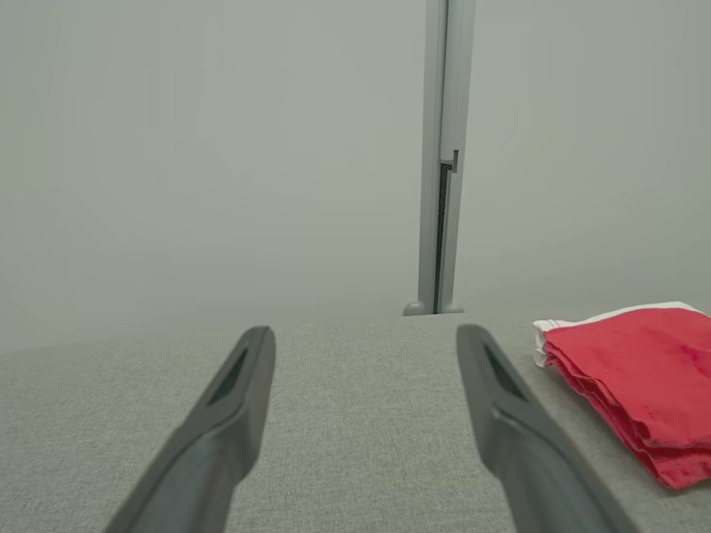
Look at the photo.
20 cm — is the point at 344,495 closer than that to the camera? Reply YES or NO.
NO
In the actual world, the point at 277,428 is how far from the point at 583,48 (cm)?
I get 69.8 cm.
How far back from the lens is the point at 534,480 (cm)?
Around 6.5 cm.
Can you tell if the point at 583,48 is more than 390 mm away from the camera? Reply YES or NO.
YES
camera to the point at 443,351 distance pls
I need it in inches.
Looks like 16.0 in.
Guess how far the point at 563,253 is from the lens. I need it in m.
The depth is 0.800 m.
